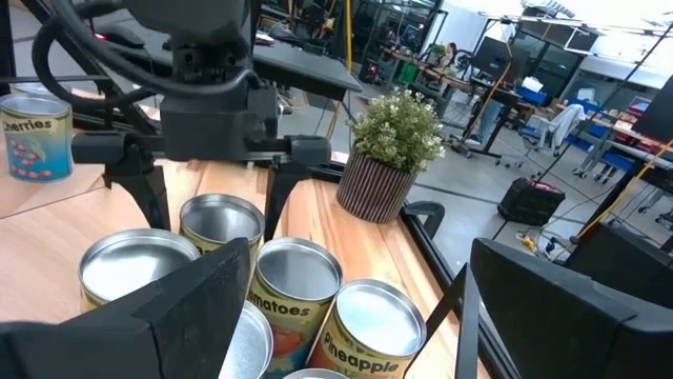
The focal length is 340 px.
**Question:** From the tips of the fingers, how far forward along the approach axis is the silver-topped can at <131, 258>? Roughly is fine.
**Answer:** 9 centimetres.

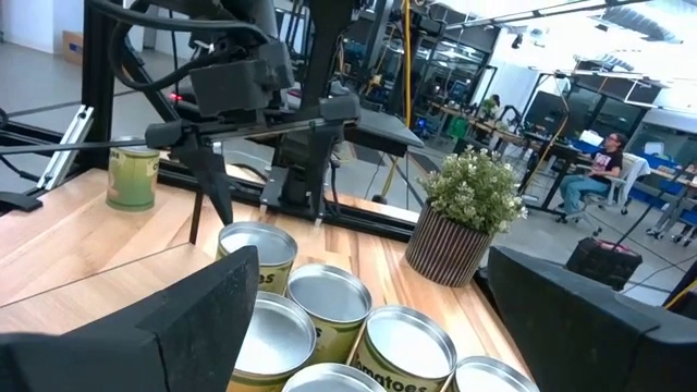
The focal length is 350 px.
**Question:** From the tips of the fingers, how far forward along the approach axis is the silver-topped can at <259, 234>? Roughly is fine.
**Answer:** 19 centimetres.

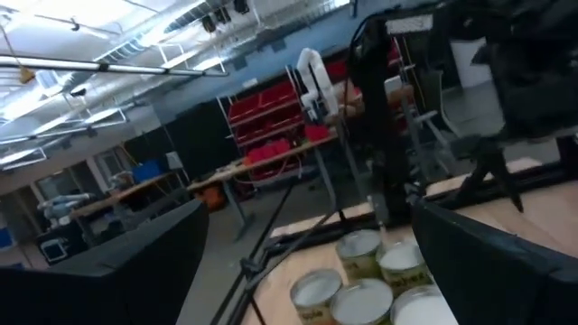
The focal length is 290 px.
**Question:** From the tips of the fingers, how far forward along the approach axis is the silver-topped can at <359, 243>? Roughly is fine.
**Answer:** 25 centimetres.

